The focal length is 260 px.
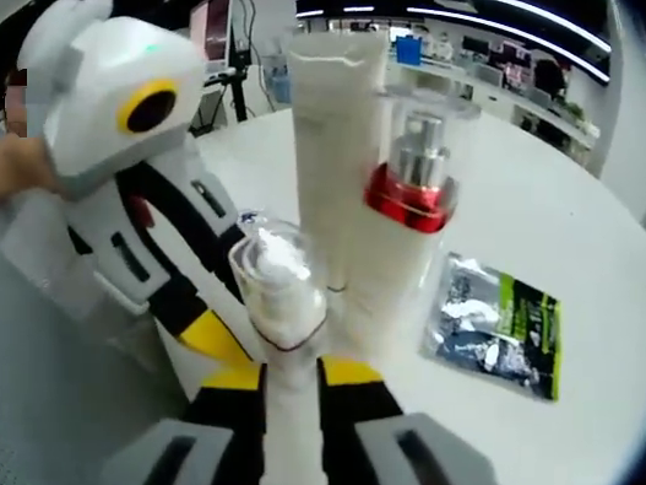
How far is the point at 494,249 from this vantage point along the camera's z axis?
249 mm

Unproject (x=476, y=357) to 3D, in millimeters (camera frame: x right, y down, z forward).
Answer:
(123, 89, 162)

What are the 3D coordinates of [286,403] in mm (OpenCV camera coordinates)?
(-22, 108, 147)

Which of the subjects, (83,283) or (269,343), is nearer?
(269,343)

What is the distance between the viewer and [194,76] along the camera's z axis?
0.075 metres

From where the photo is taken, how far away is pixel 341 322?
0.192m

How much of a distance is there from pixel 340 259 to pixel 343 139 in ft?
0.237

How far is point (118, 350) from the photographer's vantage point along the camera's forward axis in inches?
6.21

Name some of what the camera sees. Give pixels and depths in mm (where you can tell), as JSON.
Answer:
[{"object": "black-and-green sachet", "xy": [499, 321], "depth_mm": 182}, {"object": "tube", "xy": [334, 136], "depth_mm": 109}, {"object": "round table", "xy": [591, 235]}, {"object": "pump bottle", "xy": [413, 195], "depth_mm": 92}]

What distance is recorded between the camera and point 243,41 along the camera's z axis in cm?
307.3

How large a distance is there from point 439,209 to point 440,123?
32mm

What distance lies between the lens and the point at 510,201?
0.321 m

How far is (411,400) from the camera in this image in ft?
0.480

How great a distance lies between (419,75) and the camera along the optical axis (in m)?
2.246

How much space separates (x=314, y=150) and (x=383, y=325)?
108 mm

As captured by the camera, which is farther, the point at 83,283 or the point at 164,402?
the point at 83,283

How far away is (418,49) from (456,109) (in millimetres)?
3020

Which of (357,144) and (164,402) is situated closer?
(357,144)
